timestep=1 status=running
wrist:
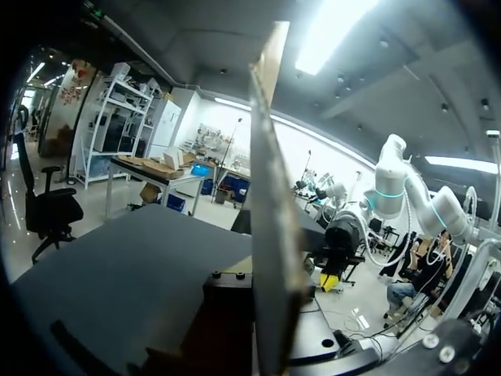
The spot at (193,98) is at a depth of 403 centimeters.
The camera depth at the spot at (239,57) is 293 centimeters.
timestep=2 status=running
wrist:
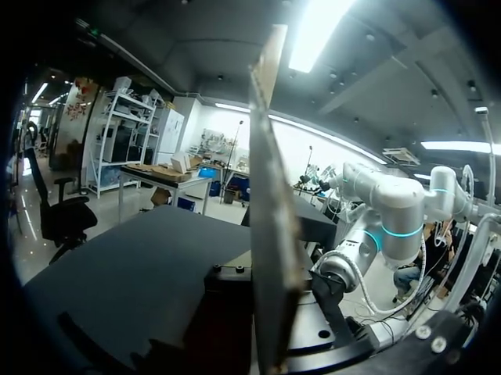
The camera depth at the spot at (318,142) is 479 centimeters.
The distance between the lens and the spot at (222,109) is 453 centimeters.
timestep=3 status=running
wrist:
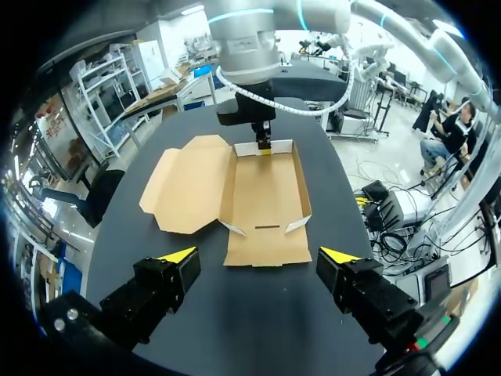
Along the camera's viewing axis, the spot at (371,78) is 111 centimeters out.
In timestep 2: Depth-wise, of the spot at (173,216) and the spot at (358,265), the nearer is the spot at (358,265).
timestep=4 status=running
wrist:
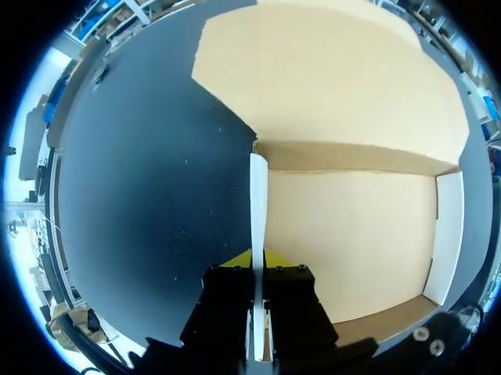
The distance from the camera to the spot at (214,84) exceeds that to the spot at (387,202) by 2 centimeters.
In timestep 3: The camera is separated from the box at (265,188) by 35 centimeters.
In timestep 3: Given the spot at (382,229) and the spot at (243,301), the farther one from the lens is the spot at (382,229).
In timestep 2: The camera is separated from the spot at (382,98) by 232 centimeters.
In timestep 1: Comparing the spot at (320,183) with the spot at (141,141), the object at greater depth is the spot at (141,141).
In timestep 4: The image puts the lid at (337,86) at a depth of 11 centimeters.
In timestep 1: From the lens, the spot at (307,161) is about 482 centimeters away.
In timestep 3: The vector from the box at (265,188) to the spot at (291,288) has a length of 21 centimeters.
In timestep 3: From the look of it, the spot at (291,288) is 23 centimeters from the camera.
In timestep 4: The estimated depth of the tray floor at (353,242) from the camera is 11 centimeters.
